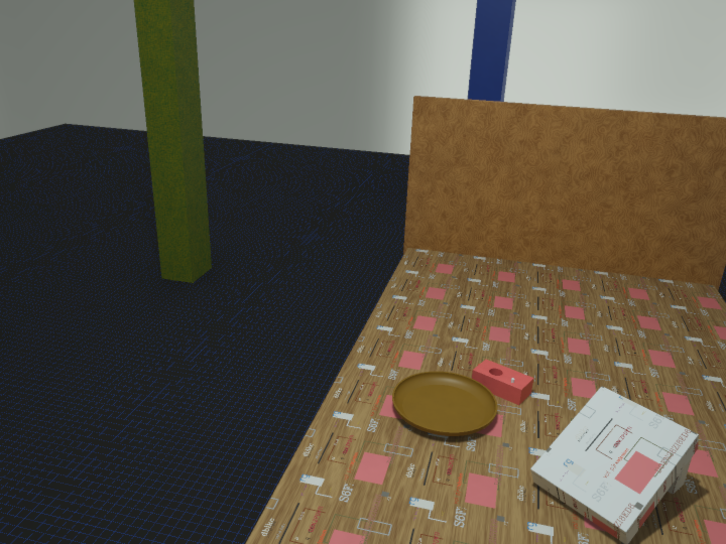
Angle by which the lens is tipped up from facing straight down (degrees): 67
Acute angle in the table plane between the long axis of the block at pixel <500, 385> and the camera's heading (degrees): 52
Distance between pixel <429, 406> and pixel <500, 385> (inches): 5.1
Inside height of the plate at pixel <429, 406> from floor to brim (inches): 0.6
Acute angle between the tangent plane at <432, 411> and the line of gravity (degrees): 90
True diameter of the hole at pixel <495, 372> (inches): 0.9
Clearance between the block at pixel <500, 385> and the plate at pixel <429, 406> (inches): 0.4
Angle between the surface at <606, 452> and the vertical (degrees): 65
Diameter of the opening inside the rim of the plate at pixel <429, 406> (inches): 6.4
